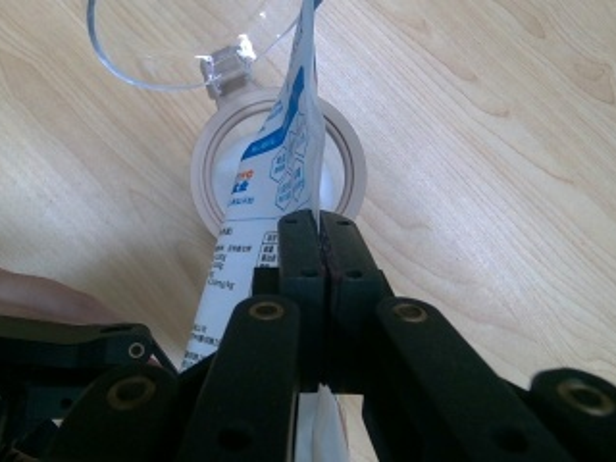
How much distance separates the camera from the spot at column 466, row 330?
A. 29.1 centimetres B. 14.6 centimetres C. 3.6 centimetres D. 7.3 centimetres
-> A
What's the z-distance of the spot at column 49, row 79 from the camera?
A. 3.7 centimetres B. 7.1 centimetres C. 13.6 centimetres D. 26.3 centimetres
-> D
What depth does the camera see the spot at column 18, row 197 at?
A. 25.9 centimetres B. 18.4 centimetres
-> A
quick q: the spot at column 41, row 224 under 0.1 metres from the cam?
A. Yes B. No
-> B
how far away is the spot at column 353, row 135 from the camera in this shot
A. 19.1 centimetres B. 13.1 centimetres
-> A
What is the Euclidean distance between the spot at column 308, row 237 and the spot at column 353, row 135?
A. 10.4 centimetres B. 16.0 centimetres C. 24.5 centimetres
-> A
